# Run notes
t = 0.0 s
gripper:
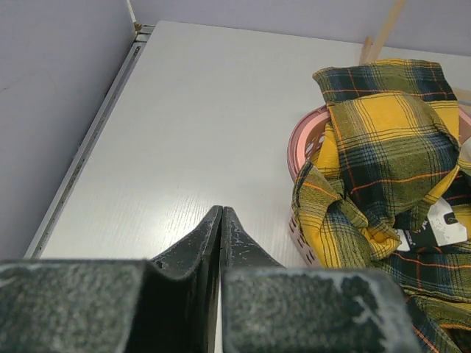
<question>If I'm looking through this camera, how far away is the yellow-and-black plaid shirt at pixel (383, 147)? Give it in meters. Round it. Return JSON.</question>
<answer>{"result_m": 0.25}</answer>
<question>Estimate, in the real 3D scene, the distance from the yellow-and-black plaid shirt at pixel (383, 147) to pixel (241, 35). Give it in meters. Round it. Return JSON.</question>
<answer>{"result_m": 0.47}</answer>
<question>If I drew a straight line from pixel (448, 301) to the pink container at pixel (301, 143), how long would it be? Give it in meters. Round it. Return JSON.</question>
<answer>{"result_m": 0.18}</answer>
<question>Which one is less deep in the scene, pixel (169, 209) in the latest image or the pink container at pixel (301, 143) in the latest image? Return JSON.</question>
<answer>{"result": "pink container at pixel (301, 143) in the latest image"}</answer>
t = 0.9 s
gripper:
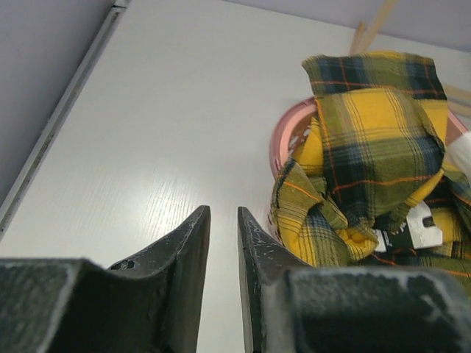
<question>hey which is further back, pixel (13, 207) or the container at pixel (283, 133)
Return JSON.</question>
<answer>{"result": "pixel (13, 207)"}</answer>
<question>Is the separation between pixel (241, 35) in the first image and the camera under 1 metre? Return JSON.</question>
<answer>{"result": true}</answer>
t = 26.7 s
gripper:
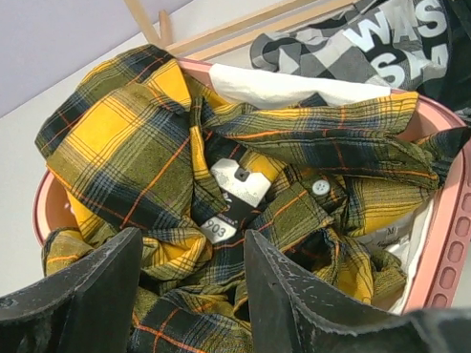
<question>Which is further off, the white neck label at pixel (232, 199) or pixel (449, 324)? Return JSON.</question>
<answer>{"result": "white neck label at pixel (232, 199)"}</answer>
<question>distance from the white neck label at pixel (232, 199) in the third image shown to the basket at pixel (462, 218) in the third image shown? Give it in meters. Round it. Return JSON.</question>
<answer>{"result_m": 0.16}</answer>
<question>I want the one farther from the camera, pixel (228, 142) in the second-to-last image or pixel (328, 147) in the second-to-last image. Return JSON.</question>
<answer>{"result": "pixel (228, 142) in the second-to-last image"}</answer>
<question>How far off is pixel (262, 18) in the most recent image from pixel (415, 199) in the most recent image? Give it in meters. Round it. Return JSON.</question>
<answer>{"result_m": 0.42}</answer>
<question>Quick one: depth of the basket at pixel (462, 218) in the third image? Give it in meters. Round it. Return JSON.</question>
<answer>{"result_m": 0.21}</answer>
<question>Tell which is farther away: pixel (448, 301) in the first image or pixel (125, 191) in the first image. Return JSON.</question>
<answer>{"result": "pixel (125, 191) in the first image"}</answer>
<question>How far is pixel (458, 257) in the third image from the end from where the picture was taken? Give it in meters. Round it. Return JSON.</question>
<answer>{"result_m": 0.26}</answer>
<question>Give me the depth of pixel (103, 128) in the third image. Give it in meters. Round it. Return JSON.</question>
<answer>{"result_m": 0.29}</answer>
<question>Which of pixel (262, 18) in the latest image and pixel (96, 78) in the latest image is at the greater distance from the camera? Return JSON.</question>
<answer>{"result": "pixel (262, 18) in the latest image"}</answer>
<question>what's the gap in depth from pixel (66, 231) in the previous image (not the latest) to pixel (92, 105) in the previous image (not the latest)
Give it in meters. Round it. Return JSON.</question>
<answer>{"result_m": 0.09}</answer>
